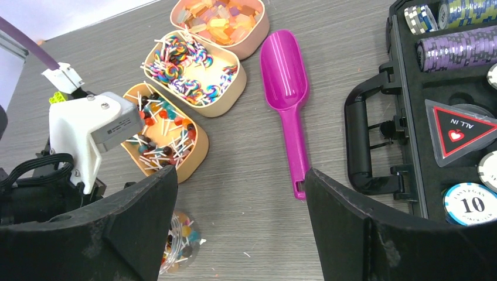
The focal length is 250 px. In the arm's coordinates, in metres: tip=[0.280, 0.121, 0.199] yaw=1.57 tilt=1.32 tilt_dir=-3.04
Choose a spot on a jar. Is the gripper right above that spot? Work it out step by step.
Jar: pixel (183, 236)
Spot straight below the gripper: (298, 217)
Error right in the picture: about -0.134 m
Error up in the picture: about -0.022 m
Picture right, in the arm's axes = (cos(yaw), sin(yaw)) = (cos(1.57), sin(1.57)) = (0.001, 1.000)
Picture up, in the arm's axes = (-sin(yaw), cos(yaw)) = (-1.000, 0.001)
Move = error right * picture right + error up * picture up = -0.134 * (0.001, 1.000) + (-0.022) * (-1.000, 0.001) = (0.022, -0.134) m
Target = tip + move = (0.280, 0.121) + (0.022, -0.134) = (0.302, -0.013) m
Distance to move = sqrt(0.022^2 + (-0.134)^2) = 0.136 m
Lined up (within 0.02 m)? 0.136 >= 0.02, so no
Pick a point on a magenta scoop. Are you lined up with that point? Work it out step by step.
Magenta scoop: pixel (285, 82)
Spot straight below the gripper: (298, 217)
Error right in the picture: about 0.006 m, after correcting for the viewing angle (in raw pixels, the point is left of the landing spot)
Error up in the picture: about 0.173 m
Picture right, in the arm's axes = (cos(yaw), sin(yaw)) = (cos(1.57), sin(1.57)) = (0.001, 1.000)
Picture up, in the arm's axes = (-sin(yaw), cos(yaw)) = (-1.000, 0.001)
Move = error right * picture right + error up * picture up = 0.006 * (0.001, 1.000) + 0.173 * (-1.000, 0.001) = (-0.173, 0.006) m
Target = tip + move = (0.280, 0.121) + (-0.173, 0.006) = (0.107, 0.127) m
Distance to move = sqrt((-0.173)^2 + 0.006^2) = 0.173 m
Lined up (within 0.02 m)? 0.173 >= 0.02, so no
